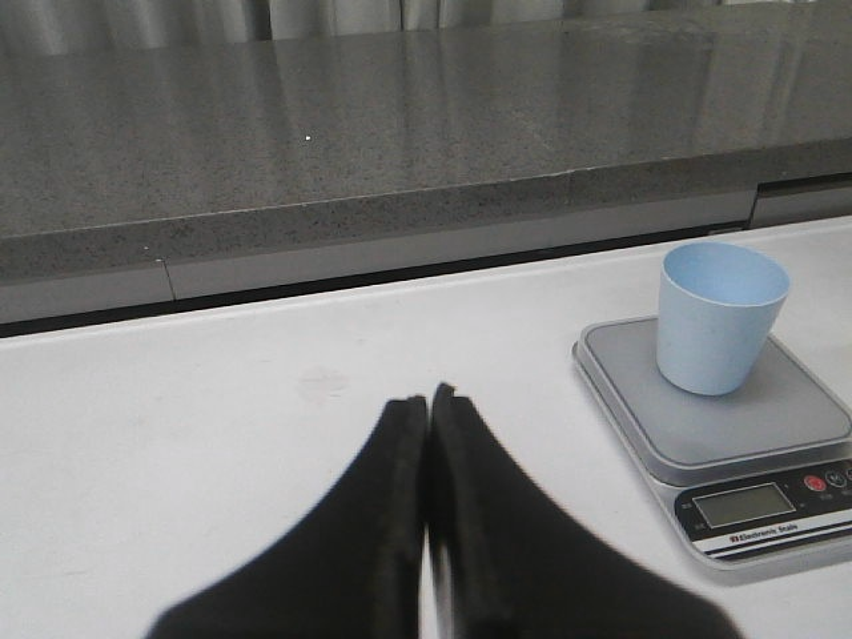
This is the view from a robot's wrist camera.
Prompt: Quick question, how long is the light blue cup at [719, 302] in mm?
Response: The longest visible dimension of the light blue cup at [719, 302] is 100 millimeters.

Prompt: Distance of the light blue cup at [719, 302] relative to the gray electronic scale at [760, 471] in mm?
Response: Measured point to point, the gray electronic scale at [760, 471] and the light blue cup at [719, 302] are 111 millimeters apart.

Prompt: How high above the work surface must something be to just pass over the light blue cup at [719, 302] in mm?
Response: The top of the light blue cup at [719, 302] is 120 millimeters above the work surface.

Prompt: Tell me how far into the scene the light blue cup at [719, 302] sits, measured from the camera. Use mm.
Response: Seen from the camera, the light blue cup at [719, 302] lies at a depth of 384 millimeters.

